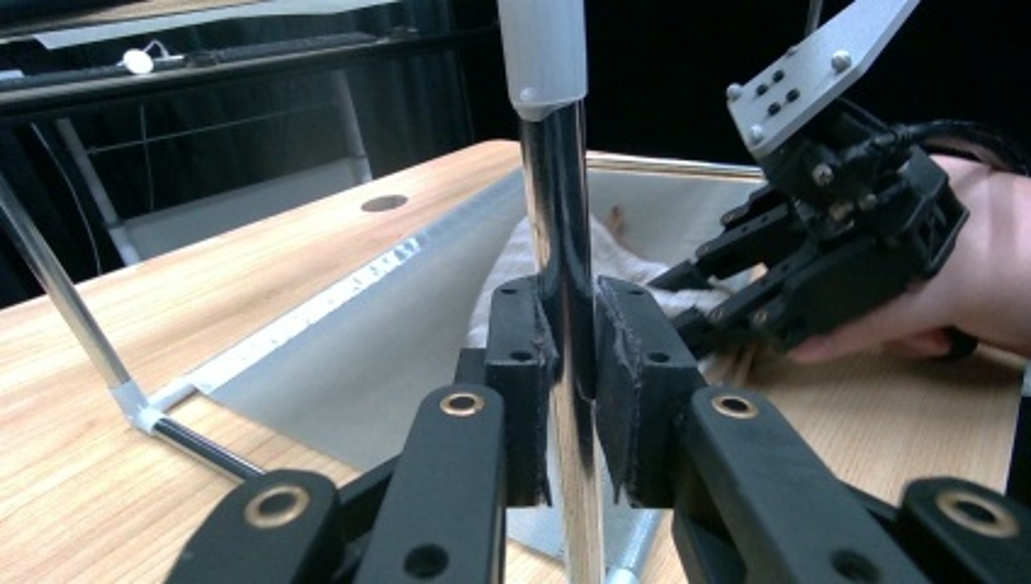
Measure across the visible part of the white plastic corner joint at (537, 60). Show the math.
Real size: about 1.2 cm
Endpoints: (506, 60), (584, 60)
Apparent size = 584 - 506 = 78 px
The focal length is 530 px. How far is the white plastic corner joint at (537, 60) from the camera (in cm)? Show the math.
Depth = focal length * real size / apparent size = 530 * 1.2 / 78 = 8.2 cm
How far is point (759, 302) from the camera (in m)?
0.22
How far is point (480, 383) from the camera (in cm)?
8.4
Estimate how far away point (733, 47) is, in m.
0.95
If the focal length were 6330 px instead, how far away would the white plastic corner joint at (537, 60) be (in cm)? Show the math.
Depth = focal length * real size / apparent size = 6330 * 1.2 / 78 = 97.4 cm
